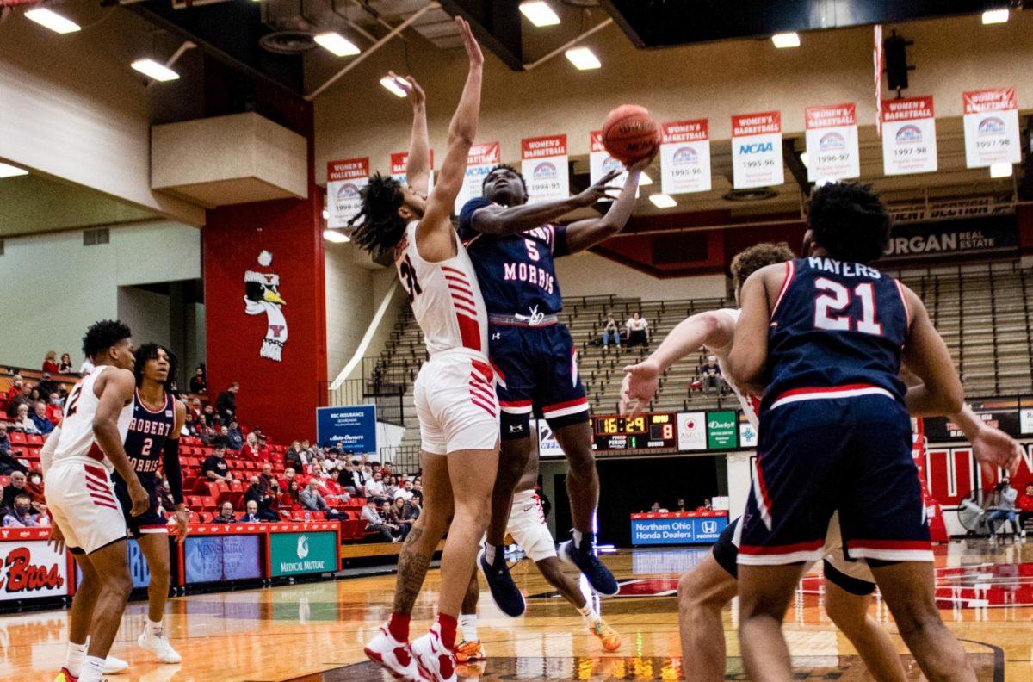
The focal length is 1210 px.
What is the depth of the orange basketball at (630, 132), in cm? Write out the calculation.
Opposite edges: (628, 104), (628, 167)
Actual size ≈ 26.1 cm
Size in pixels = 167 - 104 = 63 px
Distance from the camera = focal length * actual size / size in pixels = 1210 * 26.1 / 63 = 501.3 cm
